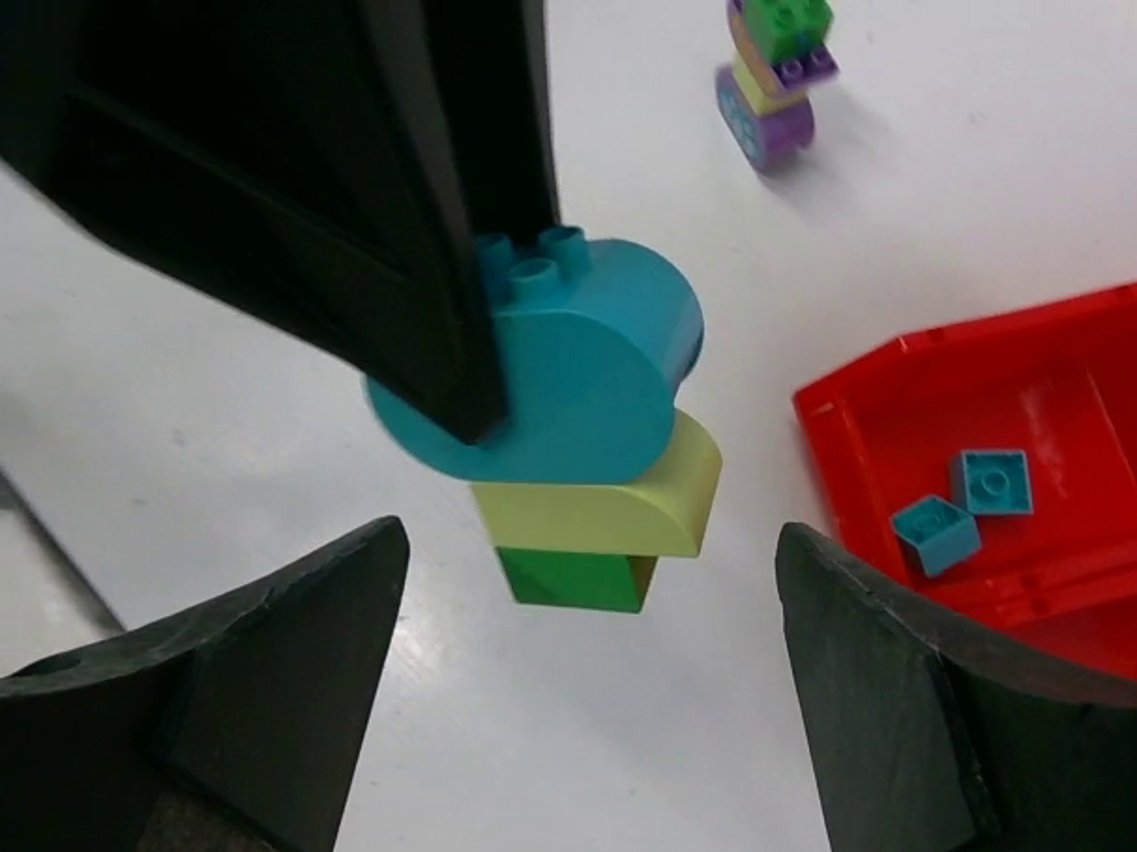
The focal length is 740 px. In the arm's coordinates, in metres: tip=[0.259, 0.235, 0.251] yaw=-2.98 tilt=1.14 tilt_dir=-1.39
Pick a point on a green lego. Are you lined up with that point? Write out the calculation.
Green lego: at (789, 38)
Spot straight below the gripper: (588, 537)
Offset right in the picture ≈ 0.081 m
Offset up in the picture ≈ 0.256 m
Picture right, in the arm's axes = (cos(yaw), sin(yaw)) = (cos(-2.98), sin(-2.98)) = (-0.987, -0.161)
Picture up, in the arm's axes = (-sin(yaw), cos(yaw)) = (0.161, -0.987)
Move = offset right × picture right + offset up × picture up = 0.081 × (-0.987, -0.161) + 0.256 × (0.161, -0.987) = (-0.039, -0.266) m
New position = tip + move = (0.259, 0.235) + (-0.039, -0.266) = (0.220, -0.031) m
Distance to move = √((-0.039)² + (-0.266)²) = 0.269 m
Lined up (within 0.02 m)? 0.269 ≥ 0.02, so no
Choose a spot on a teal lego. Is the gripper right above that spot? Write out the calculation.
Teal lego: at (596, 317)
Spot straight below the gripper: (588, 537)
Offset right in the picture ≈ 0.004 m
Offset up in the picture ≈ 0.030 m
Picture right, in the arm's axes = (cos(yaw), sin(yaw)) = (cos(-2.98), sin(-2.98)) = (-0.987, -0.161)
Picture up, in the arm's axes = (-sin(yaw), cos(yaw)) = (0.161, -0.987)
Move = offset right × picture right + offset up × picture up = 0.004 × (-0.987, -0.161) + 0.030 × (0.161, -0.987) = (0.001, -0.030) m
New position = tip + move = (0.259, 0.235) + (0.001, -0.030) = (0.260, 0.205) m
Distance to move = √(0.001² + (-0.030)²) = 0.030 m
Lined up (within 0.02 m)? 0.030 ≥ 0.02, so no
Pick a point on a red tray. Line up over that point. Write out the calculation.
Red tray: at (1083, 382)
Spot straight below the gripper: (588, 537)
Offset right in the picture ≈ 0.250 m
Offset up in the picture ≈ 0.117 m
Picture right, in the arm's axes = (cos(yaw), sin(yaw)) = (cos(-2.98), sin(-2.98)) = (-0.987, -0.161)
Picture up, in the arm's axes = (-sin(yaw), cos(yaw)) = (0.161, -0.987)
Move = offset right × picture right + offset up × picture up = 0.250 × (-0.987, -0.161) + 0.117 × (0.161, -0.987) = (-0.228, -0.156) m
New position = tip + move = (0.259, 0.235) + (-0.228, -0.156) = (0.031, 0.079) m
Distance to move = √((-0.228)² + (-0.156)²) = 0.276 m
Lined up before moving (within 0.02 m)? 0.276 ≥ 0.02, so no
